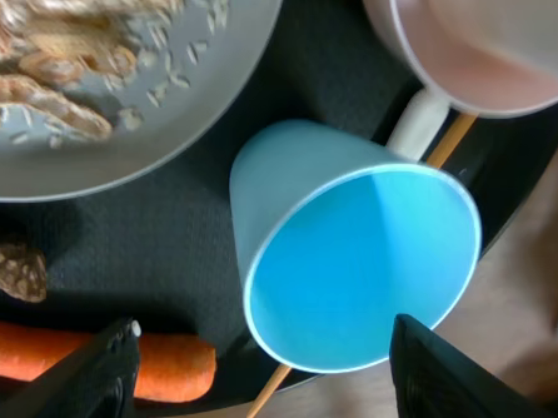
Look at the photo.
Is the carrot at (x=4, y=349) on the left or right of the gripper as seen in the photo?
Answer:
Should be left.
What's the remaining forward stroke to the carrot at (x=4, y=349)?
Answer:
5.9 cm in the pointing direction.
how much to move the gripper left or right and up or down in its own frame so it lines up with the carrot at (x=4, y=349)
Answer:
The gripper should go 11.6 cm to the left and 6.9 cm down.
